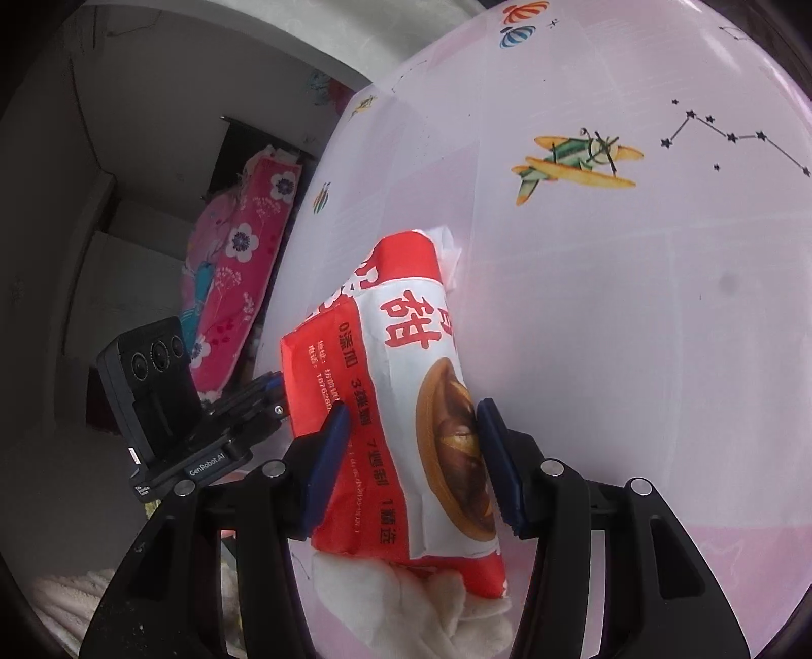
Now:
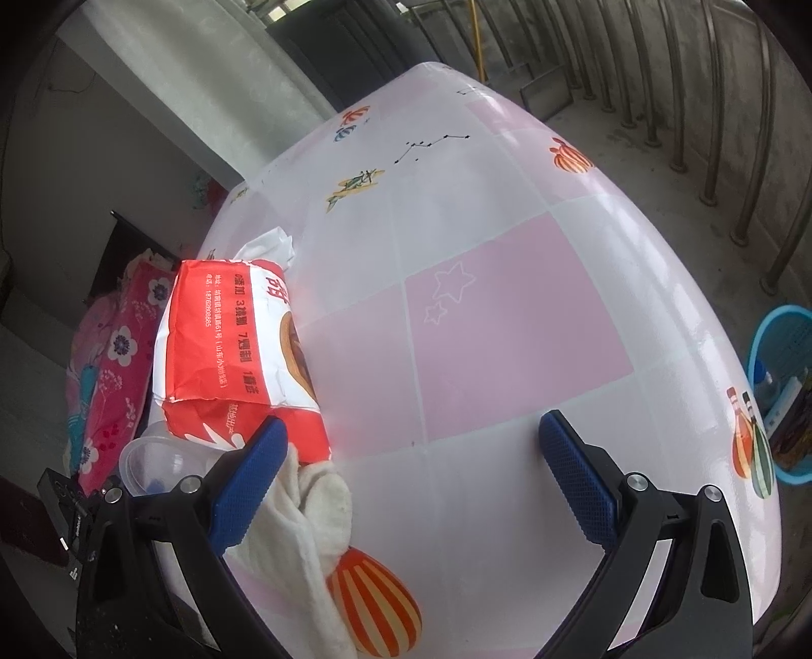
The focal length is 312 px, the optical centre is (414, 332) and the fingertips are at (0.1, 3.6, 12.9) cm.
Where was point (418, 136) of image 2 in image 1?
[700, 103]
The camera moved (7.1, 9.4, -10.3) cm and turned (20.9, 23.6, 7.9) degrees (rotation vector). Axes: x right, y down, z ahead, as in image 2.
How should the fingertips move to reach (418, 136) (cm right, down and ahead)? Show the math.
Match in image 1: (700, 103)
Lens distortion: too large to triangulate
Estimated depth ~ 26.2 cm
Right of the camera ~ 0.4 cm
Down from the camera ~ -19.2 cm
From the fingertips = (right, down, depth) - fingertips = (0.4, -19.2, 26.2) - (0.1, 3.6, 12.9) = (0.3, -22.8, 13.3) cm
Would closing now pinch that exact spot? no
